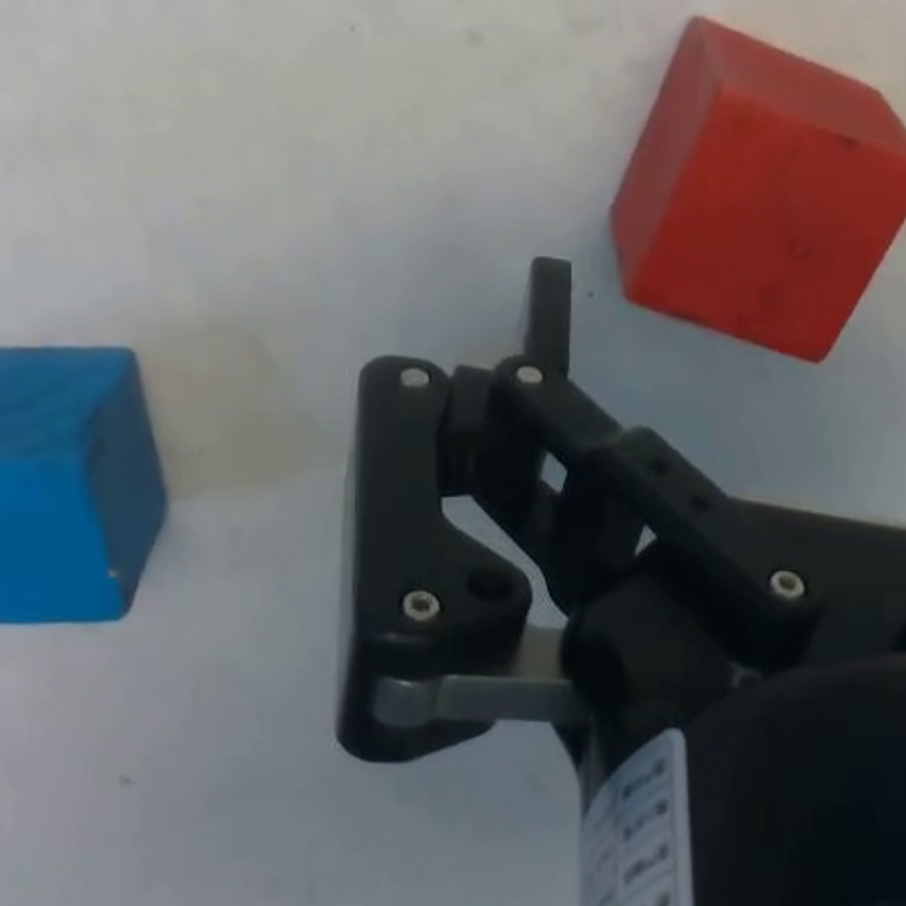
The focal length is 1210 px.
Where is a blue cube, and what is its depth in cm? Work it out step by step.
Location: (73, 500)
Edges: (72, 349), (72, 620)
Size in the image = 620 - 349 = 271 px
Actual size: about 6.7 cm
Depth = focal length * actual size / size in the image = 1210 * 6.7 / 271 = 29.9 cm
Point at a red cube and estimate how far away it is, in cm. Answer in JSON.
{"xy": [776, 175], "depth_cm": 24.5}
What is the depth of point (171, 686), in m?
0.384
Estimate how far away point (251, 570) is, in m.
0.359
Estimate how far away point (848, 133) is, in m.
0.245
